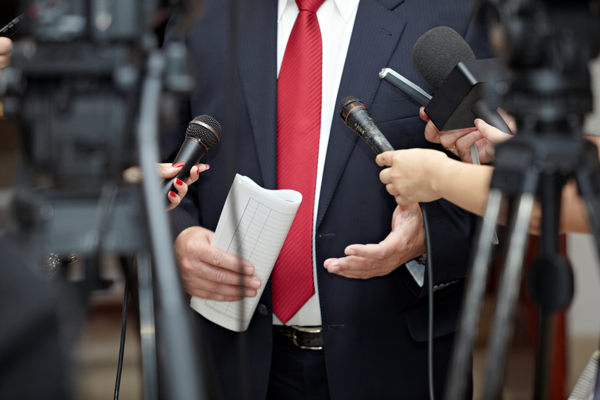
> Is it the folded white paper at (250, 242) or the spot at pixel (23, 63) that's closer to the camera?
The spot at pixel (23, 63).
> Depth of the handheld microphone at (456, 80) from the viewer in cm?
About 110cm.
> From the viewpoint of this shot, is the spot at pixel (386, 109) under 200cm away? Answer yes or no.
Yes.
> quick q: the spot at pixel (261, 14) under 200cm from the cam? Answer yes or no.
Yes.
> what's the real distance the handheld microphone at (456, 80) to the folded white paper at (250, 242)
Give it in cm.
About 45cm.
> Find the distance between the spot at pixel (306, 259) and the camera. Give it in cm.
About 139cm.
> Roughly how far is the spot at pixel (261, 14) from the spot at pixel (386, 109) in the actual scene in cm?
About 35cm.
